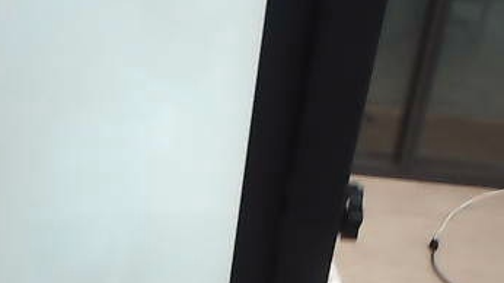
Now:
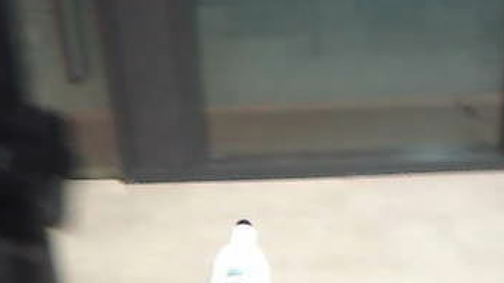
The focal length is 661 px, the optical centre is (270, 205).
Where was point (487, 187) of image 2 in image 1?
[380, 192]
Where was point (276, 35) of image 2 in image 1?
hidden
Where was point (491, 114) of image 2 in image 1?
[389, 126]
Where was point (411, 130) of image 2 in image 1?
hidden
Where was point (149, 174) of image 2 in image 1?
hidden
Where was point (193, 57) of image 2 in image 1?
hidden
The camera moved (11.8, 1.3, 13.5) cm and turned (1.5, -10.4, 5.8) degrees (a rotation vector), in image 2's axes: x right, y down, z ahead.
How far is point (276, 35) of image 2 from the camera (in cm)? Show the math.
Match in image 1: hidden, so can't triangulate
Depth ≈ 208.1 cm
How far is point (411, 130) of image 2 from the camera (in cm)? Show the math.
Match in image 1: hidden, so can't triangulate
Depth ≈ 223.6 cm
